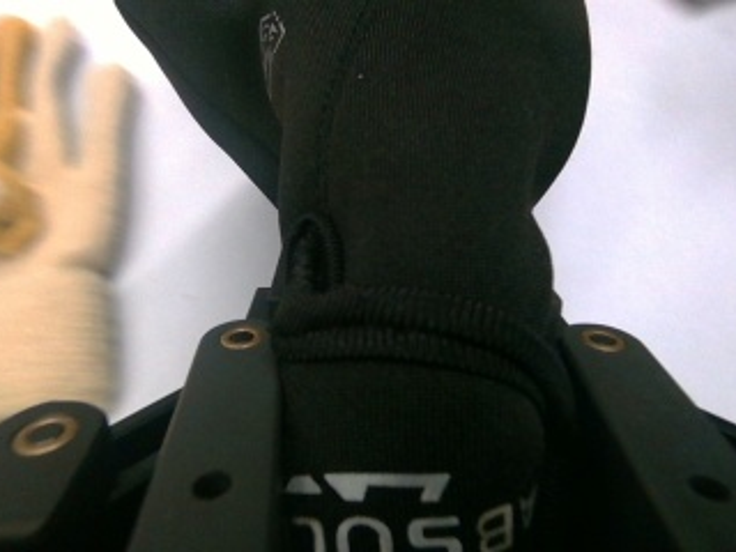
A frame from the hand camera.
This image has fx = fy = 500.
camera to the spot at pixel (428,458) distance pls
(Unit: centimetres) Depth: 6.4 centimetres.
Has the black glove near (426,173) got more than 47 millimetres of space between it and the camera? yes
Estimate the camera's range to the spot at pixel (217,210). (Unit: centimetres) The depth is 21.1 centimetres.
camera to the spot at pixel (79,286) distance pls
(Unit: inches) 7.1 inches.
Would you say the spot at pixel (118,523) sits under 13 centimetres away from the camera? yes
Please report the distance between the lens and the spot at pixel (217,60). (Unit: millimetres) I'd estimate 107 millimetres.
